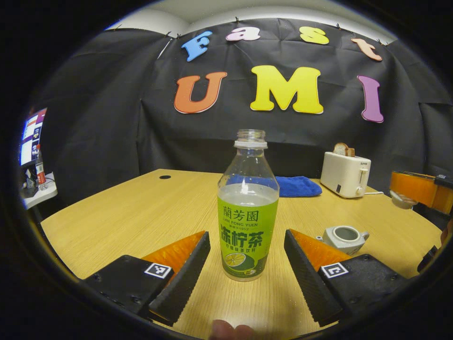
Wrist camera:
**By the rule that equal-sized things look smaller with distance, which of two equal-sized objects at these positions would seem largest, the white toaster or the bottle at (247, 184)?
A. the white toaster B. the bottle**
B

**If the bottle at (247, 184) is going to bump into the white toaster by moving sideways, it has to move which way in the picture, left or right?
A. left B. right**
B

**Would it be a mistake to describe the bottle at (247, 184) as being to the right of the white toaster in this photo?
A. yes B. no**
A

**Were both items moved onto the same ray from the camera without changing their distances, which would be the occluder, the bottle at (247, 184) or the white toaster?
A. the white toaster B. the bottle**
B

